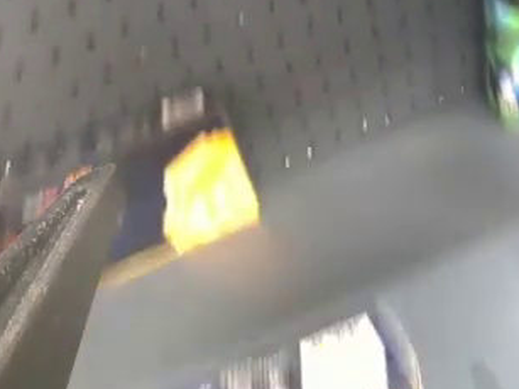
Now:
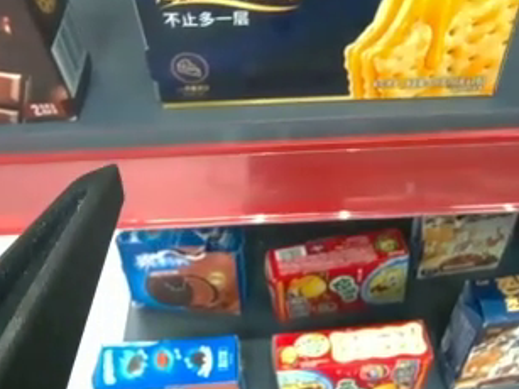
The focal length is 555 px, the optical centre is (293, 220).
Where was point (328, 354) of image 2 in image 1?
out of view
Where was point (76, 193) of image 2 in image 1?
on the gripper
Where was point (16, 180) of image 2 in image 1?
out of view
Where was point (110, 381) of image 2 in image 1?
out of view
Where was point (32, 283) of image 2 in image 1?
on the gripper
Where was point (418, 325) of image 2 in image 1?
out of view
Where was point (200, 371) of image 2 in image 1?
out of view
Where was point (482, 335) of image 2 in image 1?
out of view
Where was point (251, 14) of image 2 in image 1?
out of view
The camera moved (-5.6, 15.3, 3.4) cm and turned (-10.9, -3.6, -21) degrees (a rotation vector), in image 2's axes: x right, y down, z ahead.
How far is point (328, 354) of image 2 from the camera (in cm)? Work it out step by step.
Same point in image 1: out of view, so can't triangulate
Depth ≈ 51.8 cm
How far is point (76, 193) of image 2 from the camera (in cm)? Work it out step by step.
Same point in image 1: it moves with the camera, so can't triangulate
Depth ≈ 10.9 cm
